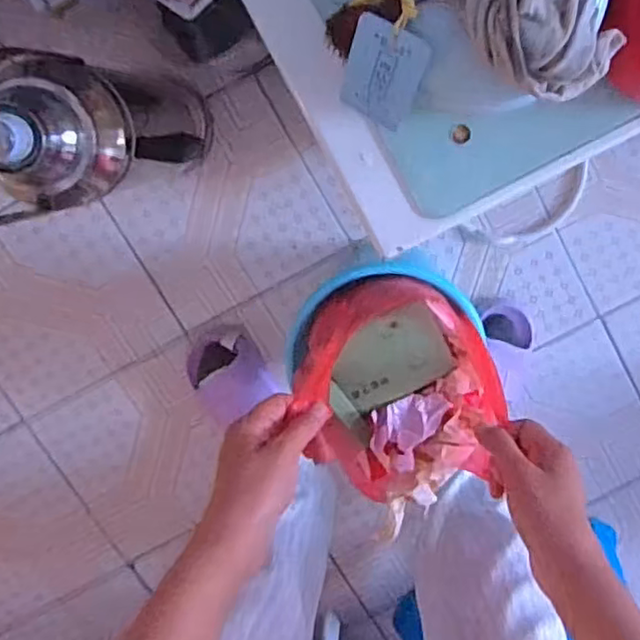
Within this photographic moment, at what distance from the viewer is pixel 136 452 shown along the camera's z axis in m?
1.092

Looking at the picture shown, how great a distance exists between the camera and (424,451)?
2.032 ft

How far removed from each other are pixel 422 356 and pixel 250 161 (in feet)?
1.494

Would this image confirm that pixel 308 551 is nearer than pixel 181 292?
Yes

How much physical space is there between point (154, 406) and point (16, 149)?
22.01 inches

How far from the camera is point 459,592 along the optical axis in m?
0.711

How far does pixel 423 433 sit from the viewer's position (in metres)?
0.625

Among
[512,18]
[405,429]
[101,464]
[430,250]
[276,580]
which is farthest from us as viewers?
[101,464]

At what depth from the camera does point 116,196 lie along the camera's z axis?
0.950 meters

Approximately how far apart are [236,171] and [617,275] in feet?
2.018

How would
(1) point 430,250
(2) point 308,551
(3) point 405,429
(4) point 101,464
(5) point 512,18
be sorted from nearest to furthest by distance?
(5) point 512,18 → (3) point 405,429 → (2) point 308,551 → (1) point 430,250 → (4) point 101,464

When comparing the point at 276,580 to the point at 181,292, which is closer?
the point at 276,580

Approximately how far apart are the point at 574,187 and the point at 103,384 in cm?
79.8

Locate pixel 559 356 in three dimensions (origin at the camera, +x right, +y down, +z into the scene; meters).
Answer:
(0.394, 0.059, 0.972)

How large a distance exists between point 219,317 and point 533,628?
608 millimetres

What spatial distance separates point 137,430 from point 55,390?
0.143m

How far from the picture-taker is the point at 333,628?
1002 mm

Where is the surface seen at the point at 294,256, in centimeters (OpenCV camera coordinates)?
(-3.5, -10.4, 97.2)

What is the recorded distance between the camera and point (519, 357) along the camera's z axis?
965mm

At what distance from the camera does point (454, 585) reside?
726mm

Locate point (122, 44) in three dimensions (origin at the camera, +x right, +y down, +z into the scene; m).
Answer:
(-0.266, -0.380, 0.844)

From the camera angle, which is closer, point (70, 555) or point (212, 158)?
point (212, 158)

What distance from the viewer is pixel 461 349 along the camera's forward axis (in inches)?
24.87
